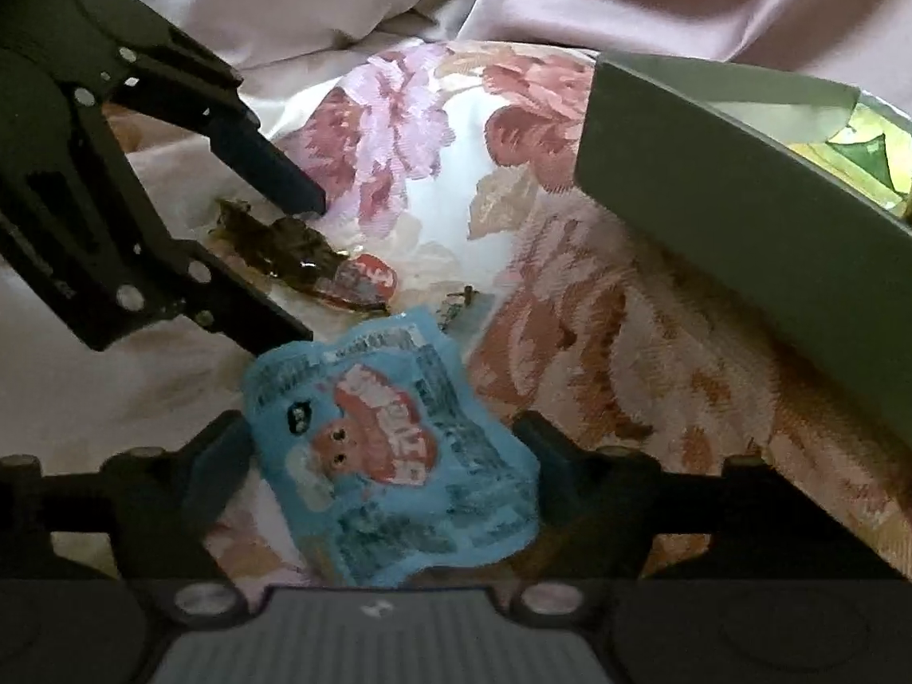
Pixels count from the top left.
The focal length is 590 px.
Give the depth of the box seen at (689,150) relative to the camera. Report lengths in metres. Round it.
0.11 m

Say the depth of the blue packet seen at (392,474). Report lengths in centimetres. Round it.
12 cm

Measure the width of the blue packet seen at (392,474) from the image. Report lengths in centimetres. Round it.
5 cm

